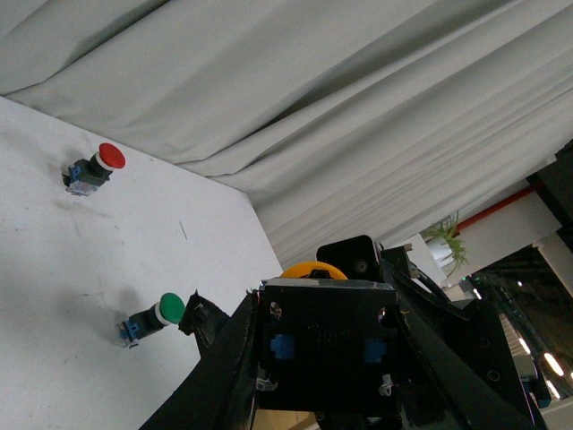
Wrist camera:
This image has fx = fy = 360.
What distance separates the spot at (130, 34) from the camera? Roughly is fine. Around 41 cm
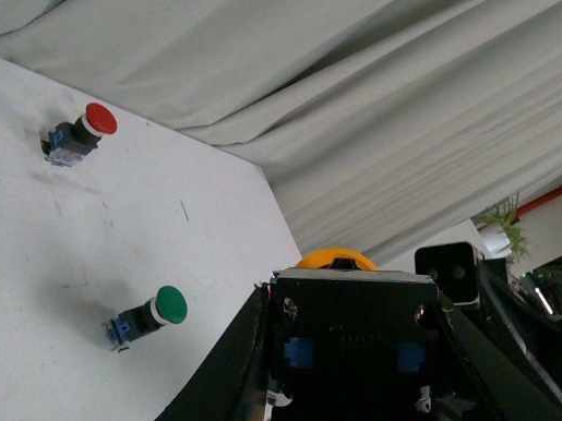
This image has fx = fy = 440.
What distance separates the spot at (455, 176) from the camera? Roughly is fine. Around 134 cm
